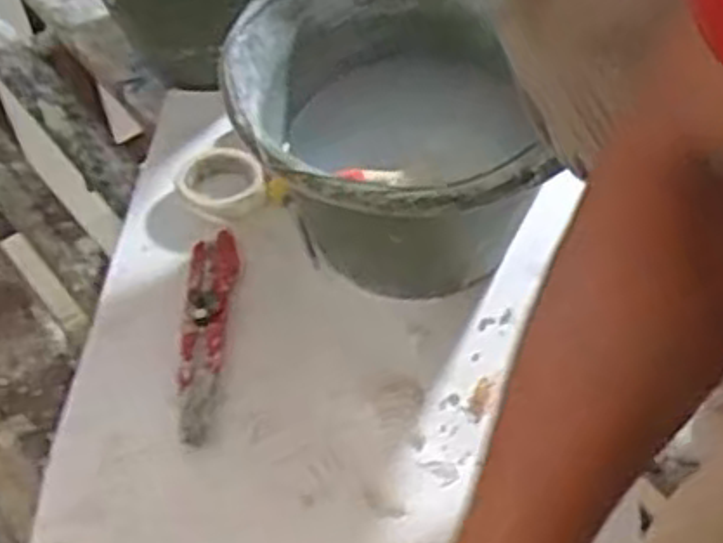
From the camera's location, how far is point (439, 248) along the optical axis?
2.401 ft

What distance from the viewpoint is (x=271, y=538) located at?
0.659 metres

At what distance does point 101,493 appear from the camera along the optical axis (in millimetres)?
671

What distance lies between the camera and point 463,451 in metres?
0.683

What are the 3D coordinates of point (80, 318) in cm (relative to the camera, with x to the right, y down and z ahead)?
(-20.2, 3.3, 77.7)

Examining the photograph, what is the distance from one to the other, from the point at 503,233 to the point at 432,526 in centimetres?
20.8

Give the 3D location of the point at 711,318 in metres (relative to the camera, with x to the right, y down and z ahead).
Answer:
(0.146, 0.020, 0.425)

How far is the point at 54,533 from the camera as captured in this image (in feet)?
2.155

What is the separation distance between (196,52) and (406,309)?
0.911 feet

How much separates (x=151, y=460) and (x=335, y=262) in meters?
0.183

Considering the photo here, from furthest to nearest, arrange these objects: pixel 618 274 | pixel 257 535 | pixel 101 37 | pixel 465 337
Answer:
pixel 101 37
pixel 465 337
pixel 257 535
pixel 618 274

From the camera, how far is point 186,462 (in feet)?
2.245

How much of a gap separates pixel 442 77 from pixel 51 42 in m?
0.381

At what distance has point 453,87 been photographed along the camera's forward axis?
31.05 inches

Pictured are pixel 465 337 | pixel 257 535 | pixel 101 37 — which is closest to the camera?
pixel 257 535

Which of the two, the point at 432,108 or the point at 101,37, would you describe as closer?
the point at 432,108

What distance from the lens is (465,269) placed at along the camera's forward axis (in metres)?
0.742

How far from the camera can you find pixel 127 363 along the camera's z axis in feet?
2.365

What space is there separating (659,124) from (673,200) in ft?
0.101

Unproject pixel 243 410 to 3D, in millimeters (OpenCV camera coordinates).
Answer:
(-77, 92, 706)

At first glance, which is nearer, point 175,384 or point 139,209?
point 175,384

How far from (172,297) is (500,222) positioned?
23.7cm
